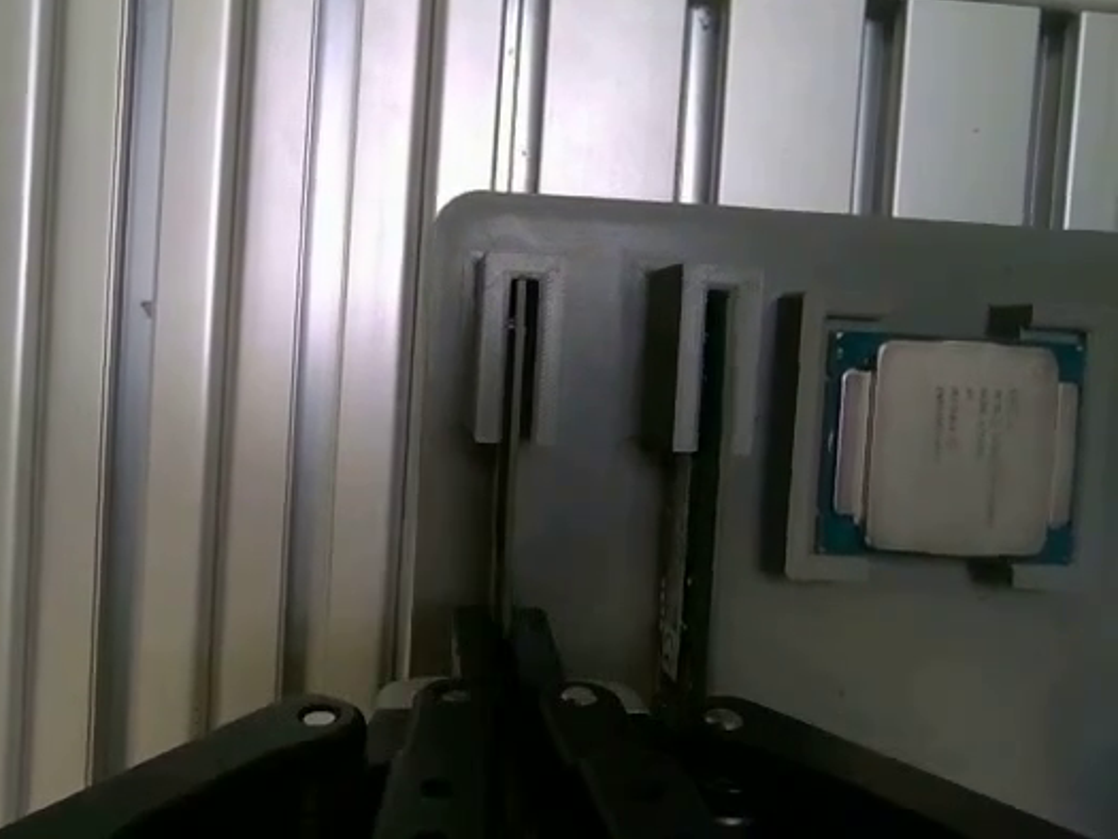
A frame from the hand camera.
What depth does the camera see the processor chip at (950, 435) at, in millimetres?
163
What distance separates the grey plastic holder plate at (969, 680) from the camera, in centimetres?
17.8
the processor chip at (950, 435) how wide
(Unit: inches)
2.0
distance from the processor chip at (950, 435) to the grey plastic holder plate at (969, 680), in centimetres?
5.7
